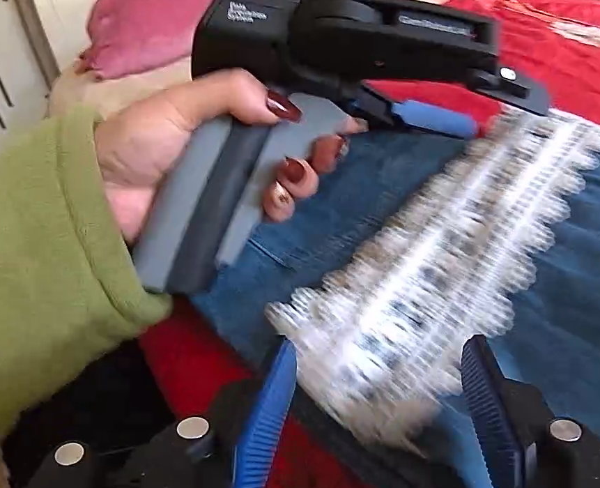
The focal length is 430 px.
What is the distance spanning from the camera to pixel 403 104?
0.830 ft

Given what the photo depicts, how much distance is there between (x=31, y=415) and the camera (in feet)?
0.706

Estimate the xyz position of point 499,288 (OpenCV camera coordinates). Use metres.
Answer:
(0.079, 0.018, 0.157)

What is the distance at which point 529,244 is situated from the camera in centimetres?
16.0

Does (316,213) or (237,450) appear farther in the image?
(316,213)

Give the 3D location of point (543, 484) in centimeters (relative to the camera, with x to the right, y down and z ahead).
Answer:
(4.2, 4.4, 5.9)

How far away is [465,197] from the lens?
0.615 feet

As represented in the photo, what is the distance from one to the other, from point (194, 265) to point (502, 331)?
130 millimetres

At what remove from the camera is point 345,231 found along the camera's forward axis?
217 millimetres

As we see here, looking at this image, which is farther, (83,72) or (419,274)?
(83,72)

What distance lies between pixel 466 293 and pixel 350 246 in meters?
0.066

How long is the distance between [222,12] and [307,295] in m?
0.124

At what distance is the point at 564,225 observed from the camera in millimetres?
159

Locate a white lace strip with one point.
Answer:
(431, 253)

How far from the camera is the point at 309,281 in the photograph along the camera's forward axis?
204 mm

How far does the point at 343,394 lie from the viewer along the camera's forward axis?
5.77 inches
